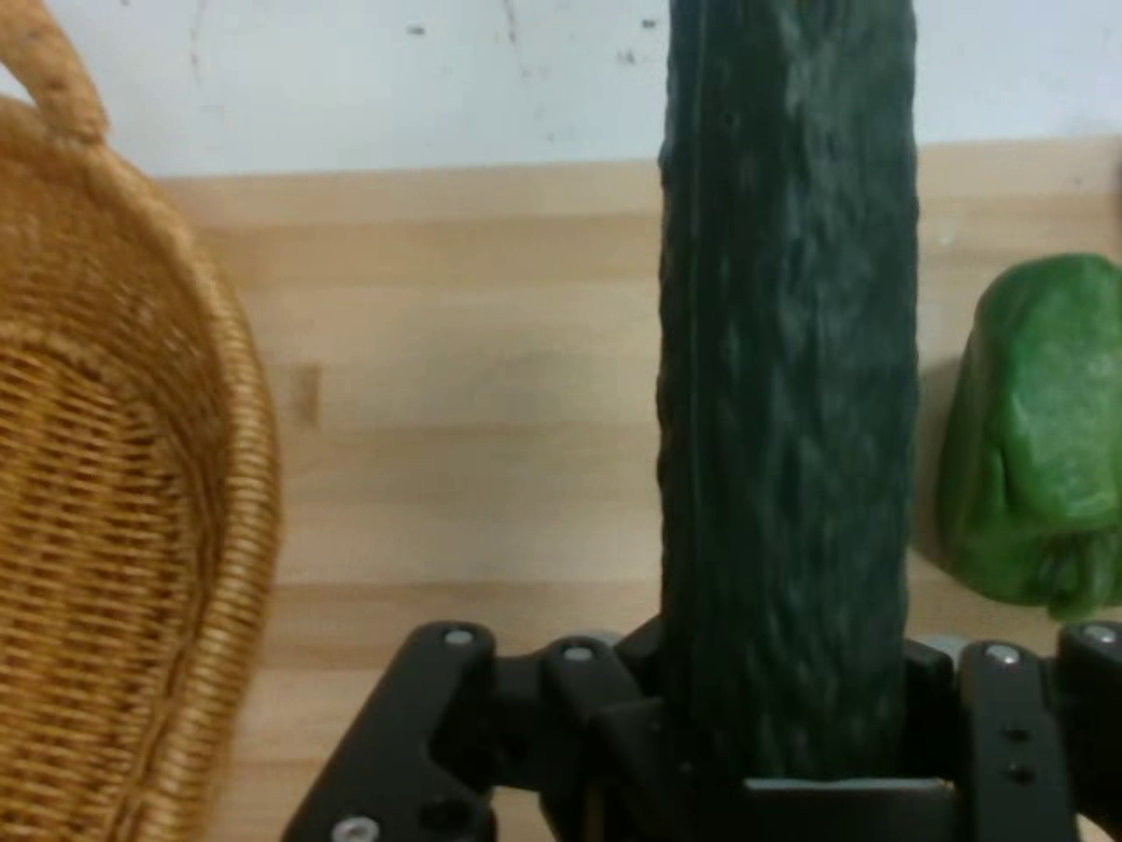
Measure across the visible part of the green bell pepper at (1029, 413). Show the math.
Actual size ≈ 8.6 cm
Endpoints: (1029, 262), (1029, 606)
Size in the image = 606 - 262 = 344 px
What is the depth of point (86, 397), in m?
0.33
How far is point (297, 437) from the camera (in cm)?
32.3
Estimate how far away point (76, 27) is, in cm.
40.5
